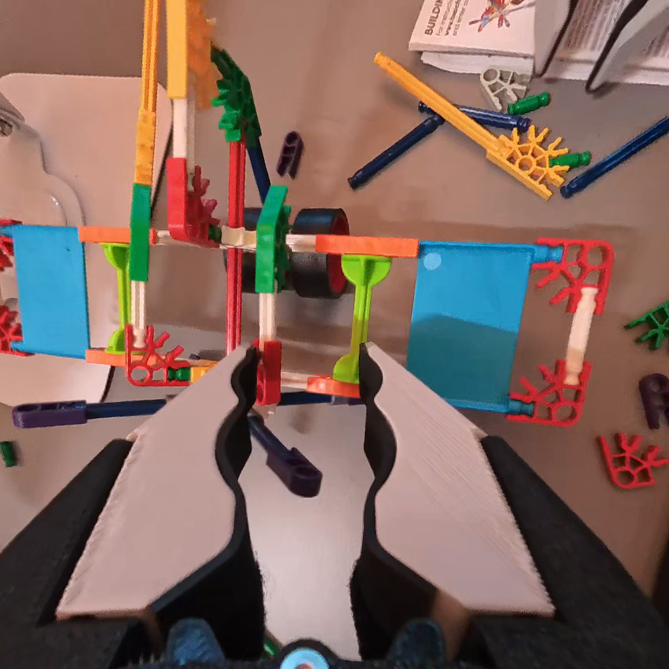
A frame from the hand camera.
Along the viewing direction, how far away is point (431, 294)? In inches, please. 6.3
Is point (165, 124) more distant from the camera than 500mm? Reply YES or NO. NO.
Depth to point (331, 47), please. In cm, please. 27.5
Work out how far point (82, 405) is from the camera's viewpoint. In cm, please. 14.8
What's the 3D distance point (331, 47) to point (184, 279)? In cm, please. 15.6
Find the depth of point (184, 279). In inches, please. 10.6
